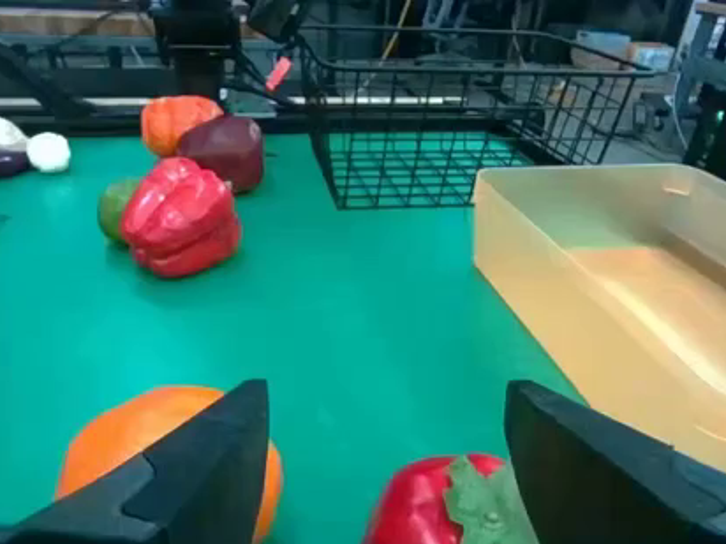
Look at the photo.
> To find the red apple-like toy fruit seen at (x=467, y=543) in the image after spotting the orange round fruit seen at (x=129, y=433), should I look left or right?
right
> If the camera rolled a half turn around its lens axis, which side of the image would the orange round fruit seen at (x=129, y=433) be on, left or right?
right
